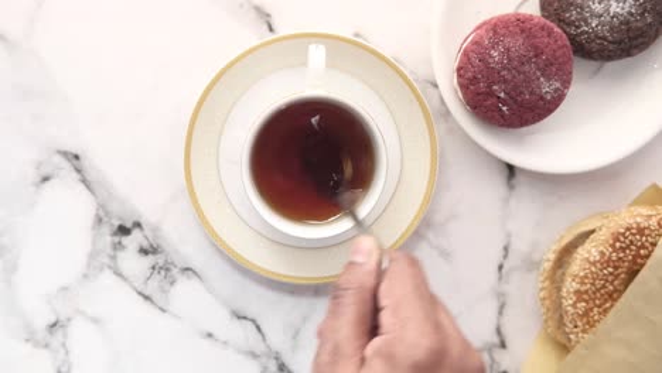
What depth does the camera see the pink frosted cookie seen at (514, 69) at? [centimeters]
72.8 centimeters.

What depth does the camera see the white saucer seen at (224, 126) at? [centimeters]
73.0 centimeters.

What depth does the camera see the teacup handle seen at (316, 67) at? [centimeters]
72.8 centimeters.

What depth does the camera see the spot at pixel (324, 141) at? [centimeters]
73.5 centimeters.

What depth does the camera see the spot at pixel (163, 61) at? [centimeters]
75.4 centimeters.

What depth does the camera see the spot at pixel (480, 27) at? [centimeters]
73.6 centimeters.

